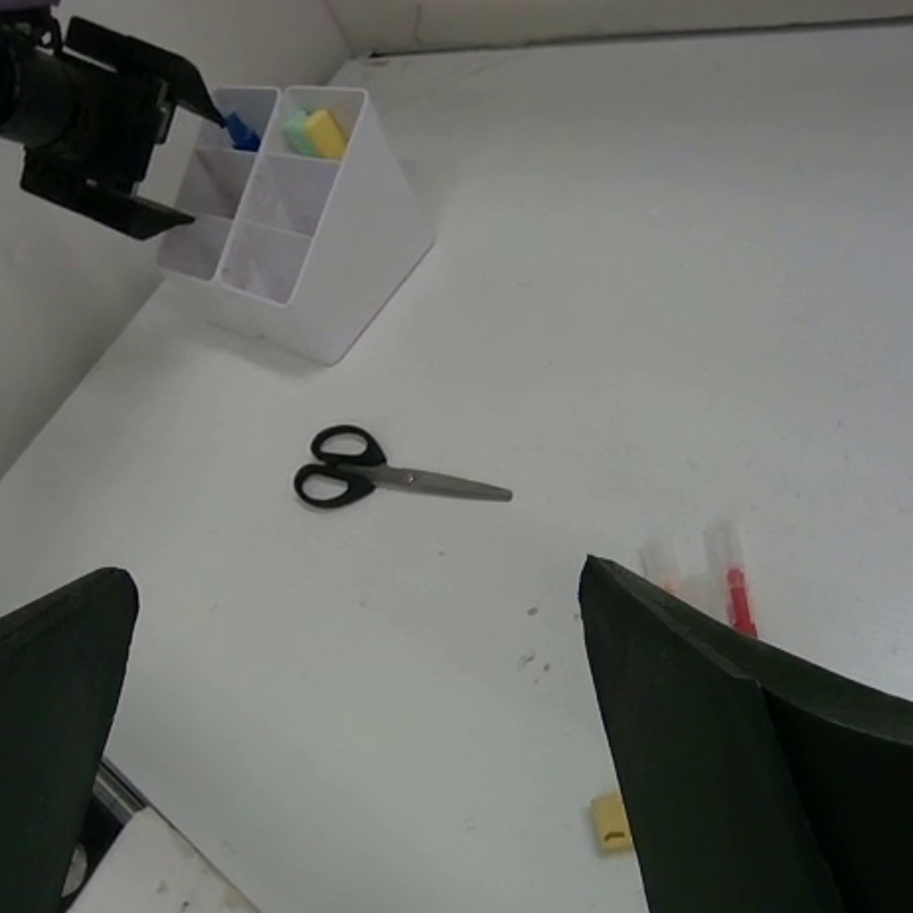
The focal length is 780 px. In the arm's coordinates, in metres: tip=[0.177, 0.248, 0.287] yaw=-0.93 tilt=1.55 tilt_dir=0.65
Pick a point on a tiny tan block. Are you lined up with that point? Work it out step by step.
Tiny tan block: at (605, 809)
Going straight down, the gripper lands at: (640, 867)
Offset right in the image ≈ -0.009 m
Offset up in the image ≈ 0.023 m
Image right, in the arm's axes = (cos(yaw), sin(yaw)) = (cos(-0.93), sin(-0.93)) = (0.598, -0.802)
Image up, in the arm's axes = (-sin(yaw), cos(yaw)) = (0.802, 0.598)
Move = offset right * image right + offset up * image up = -0.009 * (0.598, -0.802) + 0.023 * (0.802, 0.598) = (0.013, 0.021) m
Target = tip + move = (0.177, 0.248) + (0.013, 0.021) = (0.190, 0.269) m
Length of the move = sqrt(0.013^2 + 0.021^2) = 0.025 m
Lined up (within 0.02 m)? 0.025 >= 0.02, so no
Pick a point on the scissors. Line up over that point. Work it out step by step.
Scissors: at (360, 473)
Going straight down, the gripper lands at: (640, 867)
Offset right in the image ≈ -0.131 m
Offset up in the image ≈ 0.255 m
Image right, in the arm's axes = (cos(yaw), sin(yaw)) = (cos(-0.93), sin(-0.93)) = (0.598, -0.802)
Image up, in the arm's axes = (-sin(yaw), cos(yaw)) = (0.802, 0.598)
Move = offset right * image right + offset up * image up = -0.131 * (0.598, -0.802) + 0.255 * (0.802, 0.598) = (0.126, 0.258) m
Target = tip + move = (0.177, 0.248) + (0.126, 0.258) = (0.303, 0.506) m
Length of the move = sqrt(0.126^2 + 0.258^2) = 0.287 m
Lined up to begin with (within 0.02 m)? 0.287 >= 0.02, so no
